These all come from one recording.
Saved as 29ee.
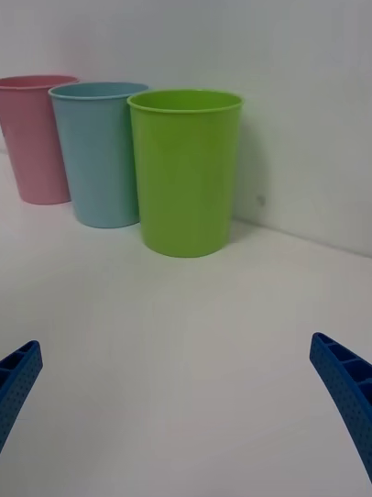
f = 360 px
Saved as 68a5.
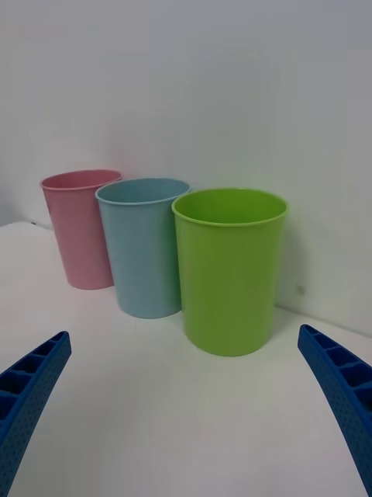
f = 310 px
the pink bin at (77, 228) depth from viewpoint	58.7 centimetres
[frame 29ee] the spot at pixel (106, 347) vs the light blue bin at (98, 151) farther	The light blue bin at (98, 151)
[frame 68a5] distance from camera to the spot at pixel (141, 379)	43.9 centimetres
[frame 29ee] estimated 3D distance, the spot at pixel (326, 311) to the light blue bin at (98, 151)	40.6 centimetres
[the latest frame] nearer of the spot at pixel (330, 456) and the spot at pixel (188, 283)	The spot at pixel (330, 456)
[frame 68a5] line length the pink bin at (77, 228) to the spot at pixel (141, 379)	30.8 centimetres
